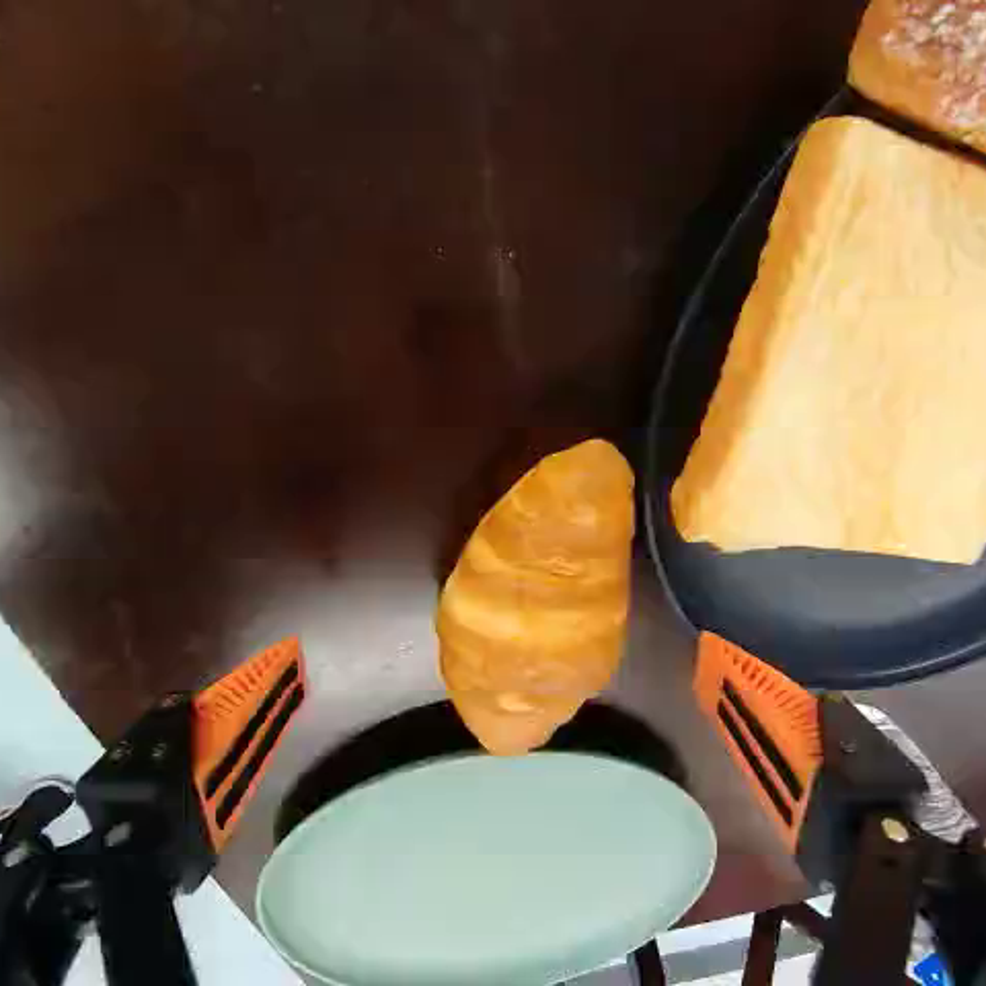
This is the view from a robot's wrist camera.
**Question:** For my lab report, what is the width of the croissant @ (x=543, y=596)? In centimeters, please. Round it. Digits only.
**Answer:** 6

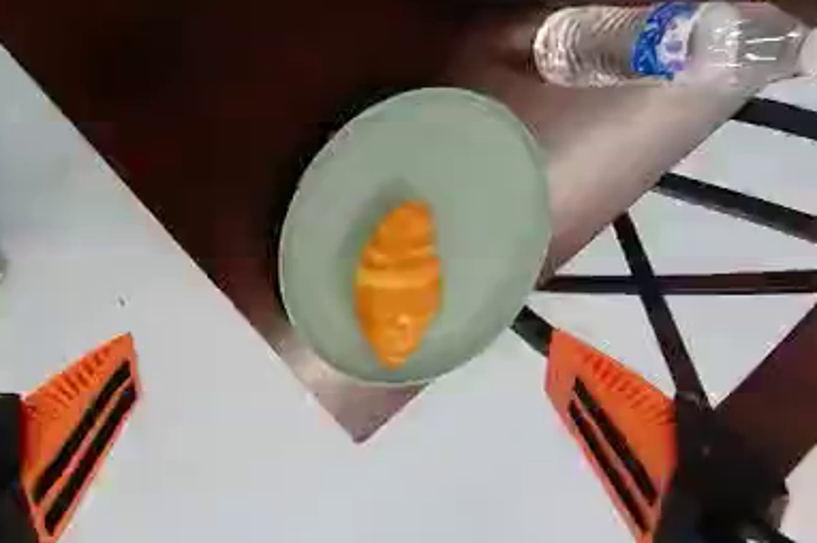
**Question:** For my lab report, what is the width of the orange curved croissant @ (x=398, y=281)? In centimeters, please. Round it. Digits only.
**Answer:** 7

